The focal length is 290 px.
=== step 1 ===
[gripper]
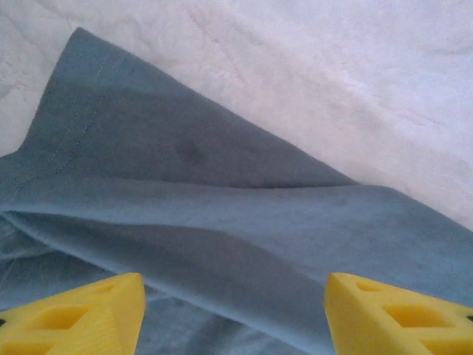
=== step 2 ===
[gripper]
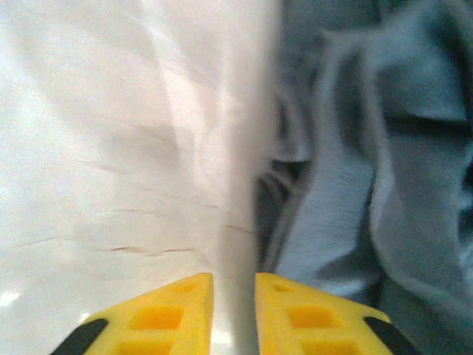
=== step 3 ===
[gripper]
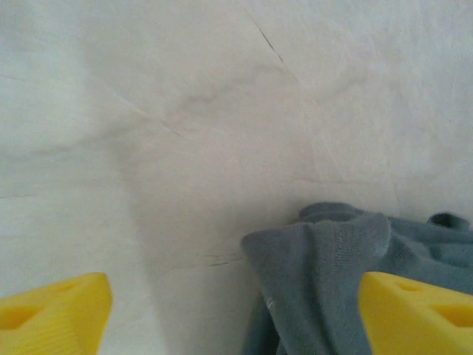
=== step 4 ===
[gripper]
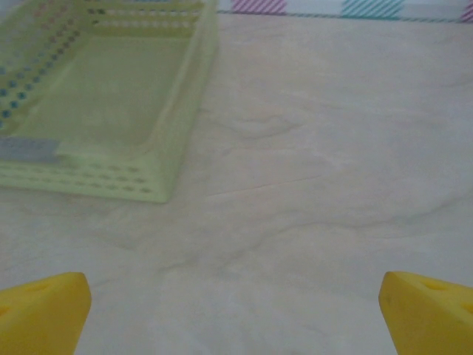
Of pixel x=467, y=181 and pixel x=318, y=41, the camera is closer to pixel x=467, y=181.
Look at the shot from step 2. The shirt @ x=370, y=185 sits 8.9 centimeters from the camera.
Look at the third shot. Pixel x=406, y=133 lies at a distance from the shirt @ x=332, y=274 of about 12.6 centimeters.
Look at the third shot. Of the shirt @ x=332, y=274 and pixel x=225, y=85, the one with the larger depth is pixel x=225, y=85.
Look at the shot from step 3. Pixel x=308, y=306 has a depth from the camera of 11.5 centimeters.
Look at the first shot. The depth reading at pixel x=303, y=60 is 18.1 centimeters.
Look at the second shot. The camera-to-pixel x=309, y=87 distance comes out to 10.2 centimeters.
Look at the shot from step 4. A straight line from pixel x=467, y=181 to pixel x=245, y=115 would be 21.9 centimeters long.
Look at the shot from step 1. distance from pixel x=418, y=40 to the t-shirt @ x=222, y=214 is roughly 18.8 centimeters
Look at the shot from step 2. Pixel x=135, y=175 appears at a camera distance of 10.0 centimeters.
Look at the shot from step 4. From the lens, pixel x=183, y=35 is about 41.0 centimeters away.
